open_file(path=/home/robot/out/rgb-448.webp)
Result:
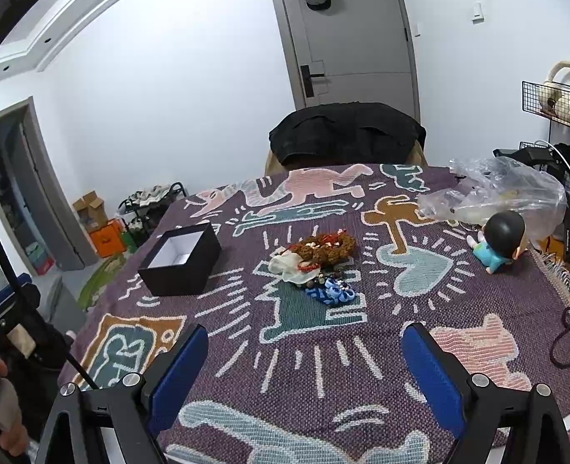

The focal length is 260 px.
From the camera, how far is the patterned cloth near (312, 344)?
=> 258 millimeters
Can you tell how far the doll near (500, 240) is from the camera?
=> 237 millimeters
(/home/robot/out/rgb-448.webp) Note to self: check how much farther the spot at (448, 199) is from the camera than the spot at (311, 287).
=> 73 millimeters
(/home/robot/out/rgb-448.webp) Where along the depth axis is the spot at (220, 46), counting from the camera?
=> 1432 millimeters
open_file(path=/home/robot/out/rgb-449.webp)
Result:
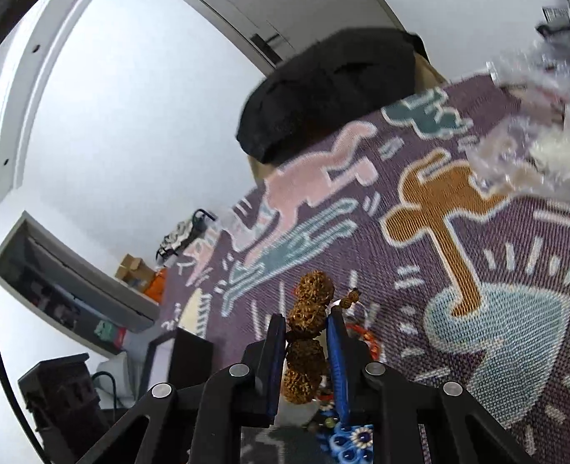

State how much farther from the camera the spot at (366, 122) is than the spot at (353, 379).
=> 278 millimeters
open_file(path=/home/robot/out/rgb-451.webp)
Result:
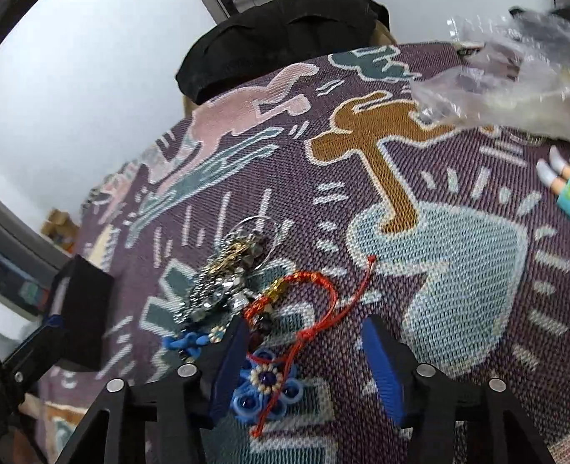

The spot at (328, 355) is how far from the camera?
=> 119 millimeters
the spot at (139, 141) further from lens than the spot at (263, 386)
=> yes
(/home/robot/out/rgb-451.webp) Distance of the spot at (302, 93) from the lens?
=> 314 millimeters
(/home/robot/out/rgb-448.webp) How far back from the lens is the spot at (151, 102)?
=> 1651 millimeters
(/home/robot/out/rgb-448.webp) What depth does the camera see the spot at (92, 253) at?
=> 2300 millimeters
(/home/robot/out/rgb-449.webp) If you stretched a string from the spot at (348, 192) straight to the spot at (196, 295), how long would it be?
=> 326 millimeters
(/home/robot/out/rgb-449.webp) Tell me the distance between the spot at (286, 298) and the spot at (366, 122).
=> 275 millimeters
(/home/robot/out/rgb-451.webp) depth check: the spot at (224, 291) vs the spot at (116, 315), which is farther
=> the spot at (116, 315)
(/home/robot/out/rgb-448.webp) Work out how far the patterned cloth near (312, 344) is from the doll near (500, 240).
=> 266 millimeters
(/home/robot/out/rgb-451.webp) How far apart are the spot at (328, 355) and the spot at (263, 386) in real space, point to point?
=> 37 millimeters
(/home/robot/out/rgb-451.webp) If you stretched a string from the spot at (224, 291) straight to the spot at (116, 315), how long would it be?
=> 161 millimeters
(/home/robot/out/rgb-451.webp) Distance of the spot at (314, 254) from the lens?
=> 159 millimeters
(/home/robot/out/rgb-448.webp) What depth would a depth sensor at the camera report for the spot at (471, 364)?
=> 179 millimeters
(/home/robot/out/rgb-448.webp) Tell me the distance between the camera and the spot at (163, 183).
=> 2025 millimeters
